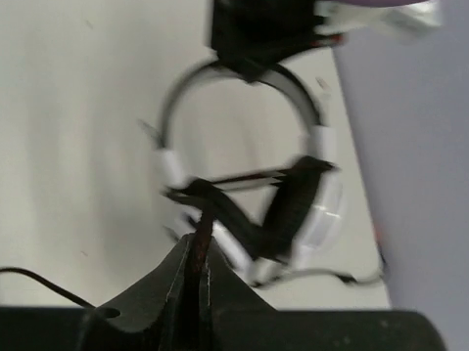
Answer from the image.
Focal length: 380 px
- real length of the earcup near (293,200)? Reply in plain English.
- End to end, the earcup near (293,200) spans about 9.9 cm.
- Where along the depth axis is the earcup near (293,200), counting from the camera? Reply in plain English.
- From the look of it, the earcup near (293,200) is 33.0 cm from the camera.
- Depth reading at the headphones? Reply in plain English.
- From where the picture was taken, the headphones are about 32.0 cm away.
